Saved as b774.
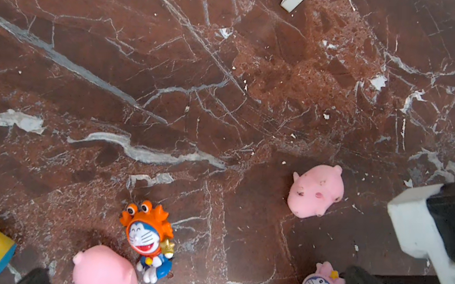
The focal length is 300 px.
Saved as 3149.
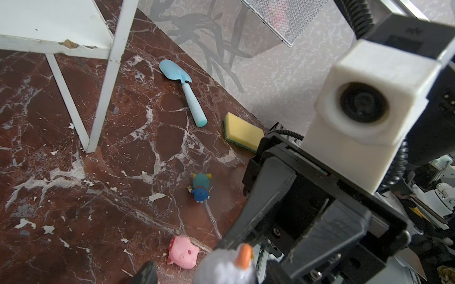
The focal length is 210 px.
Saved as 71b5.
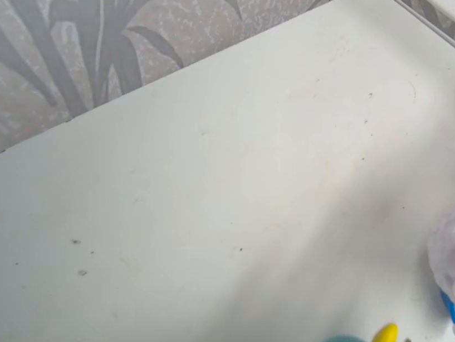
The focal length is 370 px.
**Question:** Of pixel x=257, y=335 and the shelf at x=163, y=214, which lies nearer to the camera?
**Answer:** I'd say pixel x=257, y=335.

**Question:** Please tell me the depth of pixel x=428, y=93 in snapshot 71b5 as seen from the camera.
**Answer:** Approximately 16.3 centimetres.

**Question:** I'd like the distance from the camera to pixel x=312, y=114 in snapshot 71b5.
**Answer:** 17.8 centimetres from the camera.

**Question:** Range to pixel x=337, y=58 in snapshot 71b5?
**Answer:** Looks like 19.4 centimetres.

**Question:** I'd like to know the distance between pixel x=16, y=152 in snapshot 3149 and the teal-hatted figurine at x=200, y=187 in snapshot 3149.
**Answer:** Roughly 24.5 centimetres.

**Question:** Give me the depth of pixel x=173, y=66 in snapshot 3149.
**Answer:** Maybe 52.0 centimetres.

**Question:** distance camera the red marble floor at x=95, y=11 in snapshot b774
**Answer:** I'd estimate 23.5 centimetres.

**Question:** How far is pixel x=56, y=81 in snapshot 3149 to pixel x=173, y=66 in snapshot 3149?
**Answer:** Around 25.6 centimetres, point to point.

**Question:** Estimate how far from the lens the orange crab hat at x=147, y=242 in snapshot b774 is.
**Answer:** I'd say 20.4 centimetres.

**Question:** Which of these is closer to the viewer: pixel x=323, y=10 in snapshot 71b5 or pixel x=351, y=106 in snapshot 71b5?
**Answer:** Pixel x=351, y=106 in snapshot 71b5 is closer.

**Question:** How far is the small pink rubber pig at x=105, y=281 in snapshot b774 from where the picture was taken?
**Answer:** Its depth is about 19.3 centimetres.

